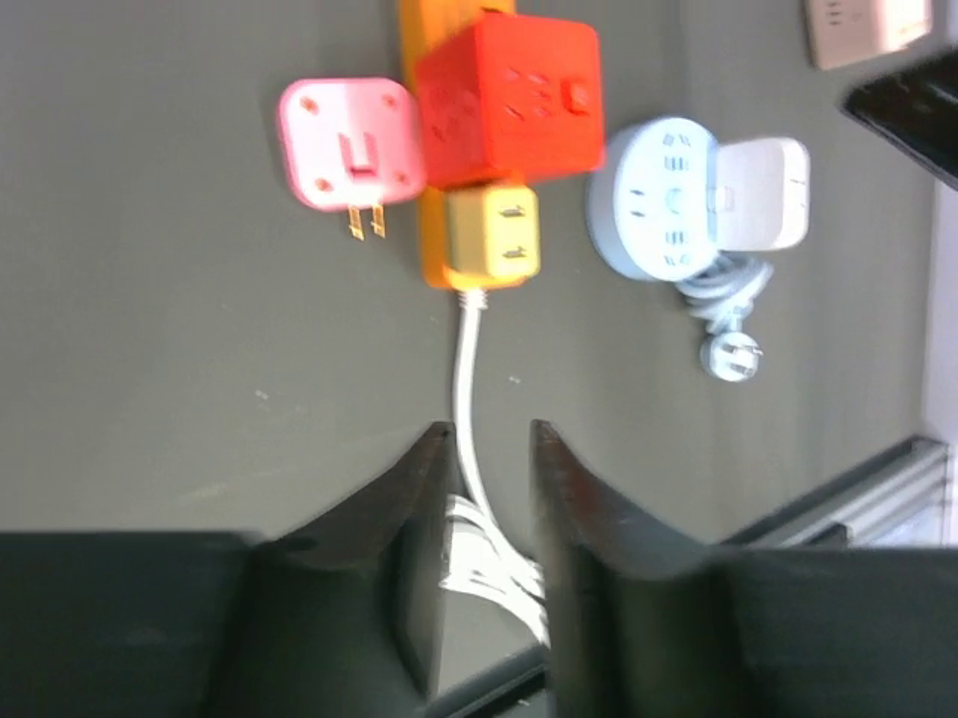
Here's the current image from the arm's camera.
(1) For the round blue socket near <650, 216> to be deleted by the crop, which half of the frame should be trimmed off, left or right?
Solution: right
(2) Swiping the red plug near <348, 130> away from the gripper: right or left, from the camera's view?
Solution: left
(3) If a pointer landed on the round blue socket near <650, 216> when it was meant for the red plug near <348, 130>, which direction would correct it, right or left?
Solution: left
